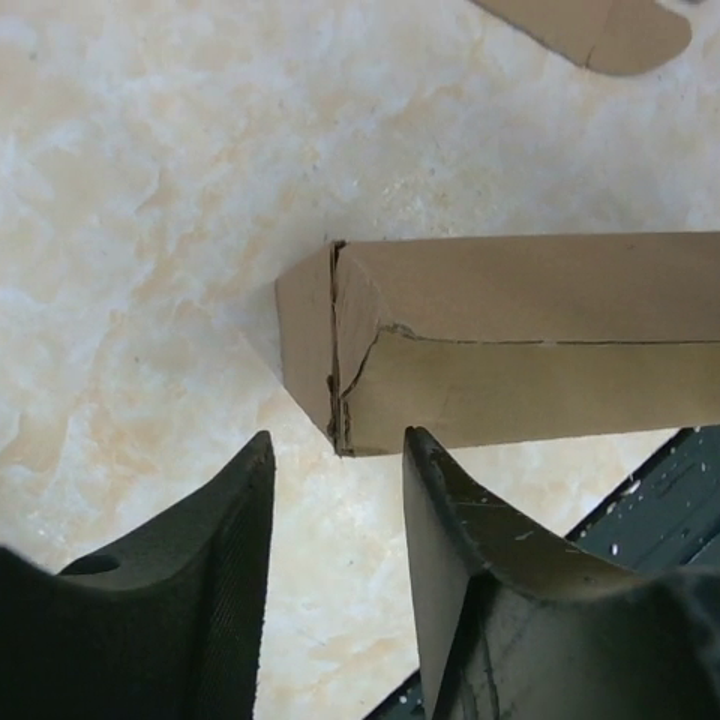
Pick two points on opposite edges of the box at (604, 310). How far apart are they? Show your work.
True size ≈ 5.8 cm
Edge pixels: (601, 236), (610, 431)
Size in the image = √((610 - 601)² + (431 - 236)²) = 195 px
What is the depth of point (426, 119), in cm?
36.9
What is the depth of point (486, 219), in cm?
37.8
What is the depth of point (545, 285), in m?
0.162
